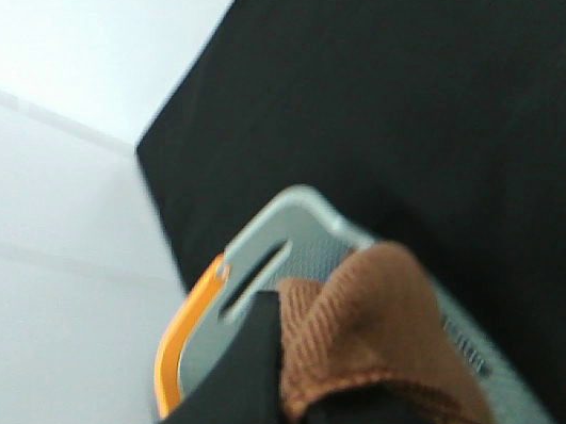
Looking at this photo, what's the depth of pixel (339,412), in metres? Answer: 0.073 m.
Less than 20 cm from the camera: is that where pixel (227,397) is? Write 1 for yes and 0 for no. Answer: 1
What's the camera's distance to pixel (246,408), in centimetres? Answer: 7.4 cm.
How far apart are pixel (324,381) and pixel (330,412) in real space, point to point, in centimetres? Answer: 0.8 cm.
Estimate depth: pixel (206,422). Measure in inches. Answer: 2.7 in.
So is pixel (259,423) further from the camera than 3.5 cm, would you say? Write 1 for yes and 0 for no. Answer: 1
